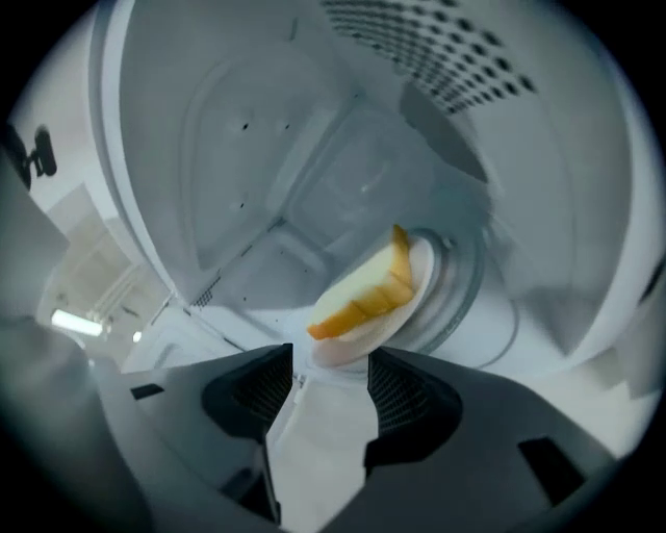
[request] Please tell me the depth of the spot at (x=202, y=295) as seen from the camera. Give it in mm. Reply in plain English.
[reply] From where the picture was taken, the spot at (x=202, y=295) is about 179 mm away.
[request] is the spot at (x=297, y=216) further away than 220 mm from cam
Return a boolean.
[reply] true
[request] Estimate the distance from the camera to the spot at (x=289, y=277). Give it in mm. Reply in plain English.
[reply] The z-distance from the camera to the spot at (x=289, y=277) is 301 mm.
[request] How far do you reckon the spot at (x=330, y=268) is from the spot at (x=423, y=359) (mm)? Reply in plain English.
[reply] The distance of the spot at (x=330, y=268) from the spot at (x=423, y=359) is about 299 mm.
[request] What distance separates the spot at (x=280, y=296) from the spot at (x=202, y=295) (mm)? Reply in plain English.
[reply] Between the spot at (x=280, y=296) and the spot at (x=202, y=295), the distance is 127 mm.
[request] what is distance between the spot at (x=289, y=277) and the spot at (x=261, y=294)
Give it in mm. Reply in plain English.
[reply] The segment joining the spot at (x=289, y=277) and the spot at (x=261, y=294) has a length of 68 mm.
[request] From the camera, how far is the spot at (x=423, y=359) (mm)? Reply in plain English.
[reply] The range from the camera to the spot at (x=423, y=359) is 67 mm.
